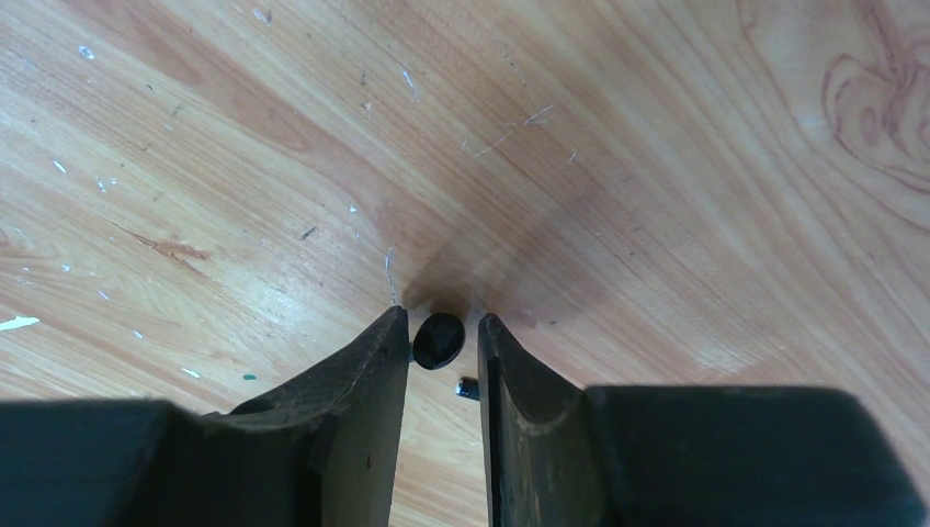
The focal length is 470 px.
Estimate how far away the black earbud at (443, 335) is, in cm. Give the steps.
Actual span ≈ 2.0 cm
Endpoints: (416, 363), (459, 319)
Span in the image = √((459 − 416)² + (363 − 319)²) = 62 px
Depth = focal length × actual span / span in the image = 470 × 2.0 / 62 = 15.2 cm
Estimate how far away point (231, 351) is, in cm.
18.0
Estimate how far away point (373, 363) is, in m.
0.099
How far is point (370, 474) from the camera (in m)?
0.092
